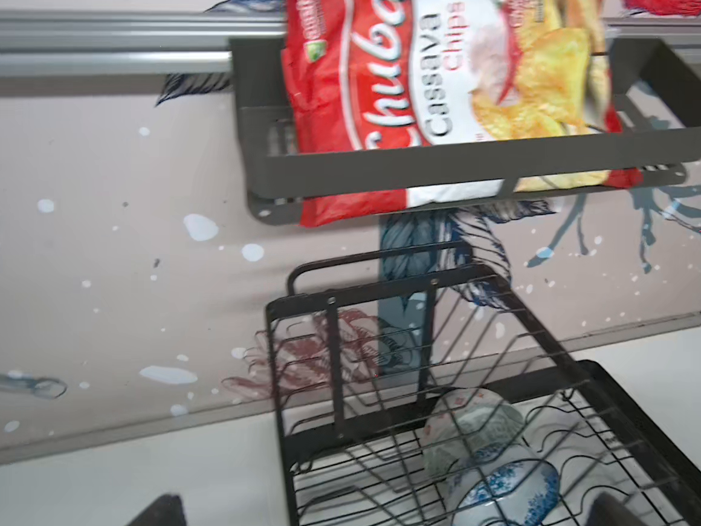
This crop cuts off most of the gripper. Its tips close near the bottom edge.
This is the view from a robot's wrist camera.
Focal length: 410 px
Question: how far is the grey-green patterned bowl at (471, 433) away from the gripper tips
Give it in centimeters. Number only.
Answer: 33.4

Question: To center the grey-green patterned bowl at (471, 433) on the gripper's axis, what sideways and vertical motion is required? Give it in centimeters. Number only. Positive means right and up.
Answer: 9.3, -22.0

